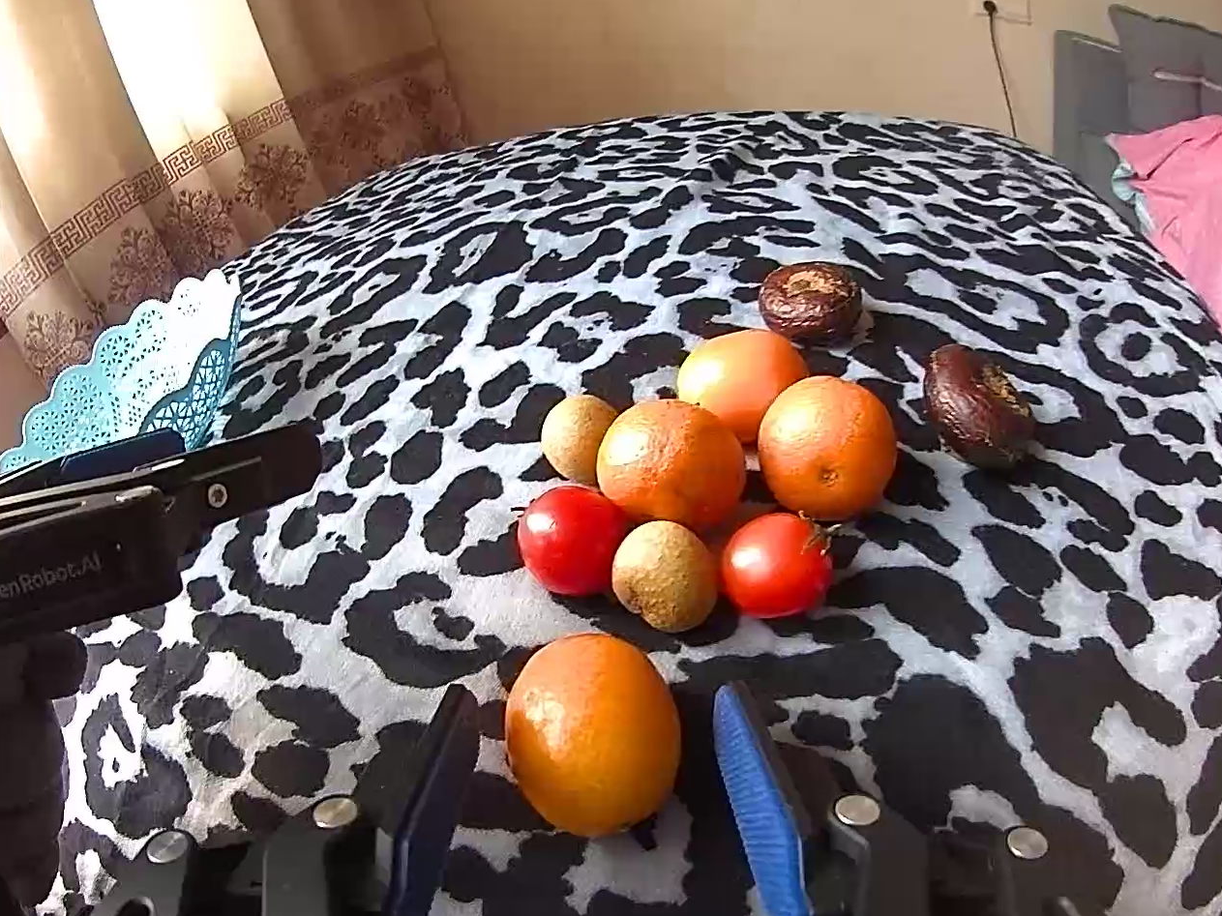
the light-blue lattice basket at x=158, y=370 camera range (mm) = 323
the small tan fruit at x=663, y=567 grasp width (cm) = 2.8
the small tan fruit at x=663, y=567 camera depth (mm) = 142
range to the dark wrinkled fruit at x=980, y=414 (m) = 0.144
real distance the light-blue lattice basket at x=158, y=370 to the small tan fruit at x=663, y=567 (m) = 0.393
